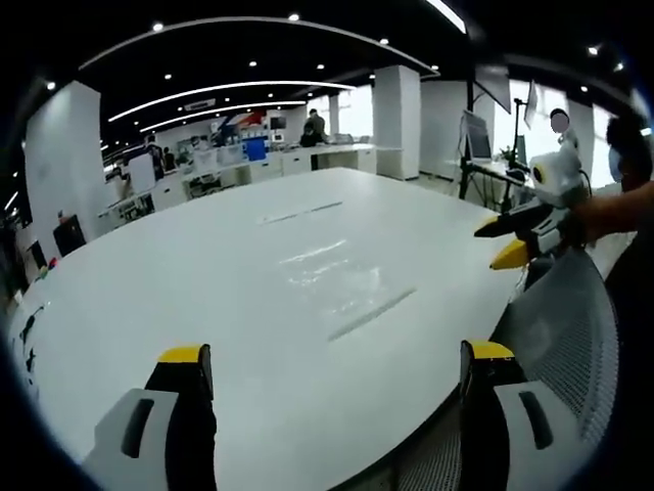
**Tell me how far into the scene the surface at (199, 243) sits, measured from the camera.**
The camera depth at the surface at (199, 243) is 0.513 meters.

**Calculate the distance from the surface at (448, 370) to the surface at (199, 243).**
The actual distance between the surface at (448, 370) and the surface at (199, 243) is close to 0.611 meters.

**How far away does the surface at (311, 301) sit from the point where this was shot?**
The distance between the lens and the surface at (311, 301) is 0.329 meters.

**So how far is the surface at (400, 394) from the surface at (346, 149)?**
Taking depth into account, the surface at (400, 394) and the surface at (346, 149) are 3.326 meters apart.

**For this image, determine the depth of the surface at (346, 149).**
The depth of the surface at (346, 149) is 3.078 meters.

